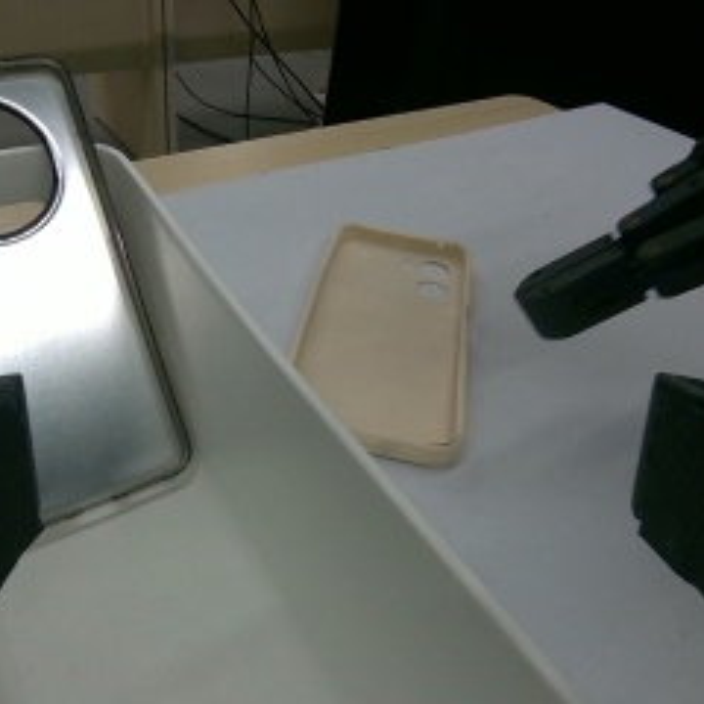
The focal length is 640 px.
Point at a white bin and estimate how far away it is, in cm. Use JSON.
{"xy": [259, 585], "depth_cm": 21.4}
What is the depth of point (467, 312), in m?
0.344
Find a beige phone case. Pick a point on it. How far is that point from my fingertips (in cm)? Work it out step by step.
Where the fingertips would meet: pixel (338, 394), depth ≈ 11.4 cm
Beige phone case: pixel (382, 332), depth ≈ 32.9 cm
Ahead = object depth - fingertip depth = 32.9 - 11.4 = 21.5 cm
Right of the fingertips ≈ 4.1 cm
Down from the fingertips ≈ -1.8 cm
Total distance = sqrt(ahead^2 + right^2 + down^2) = sqrt(21.5^2 + 4.1^2 + (-1.8)^2) = 22.0 cm
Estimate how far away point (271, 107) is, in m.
2.137
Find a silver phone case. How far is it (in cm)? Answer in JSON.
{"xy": [19, 300], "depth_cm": 23.1}
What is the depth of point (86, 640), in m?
0.197
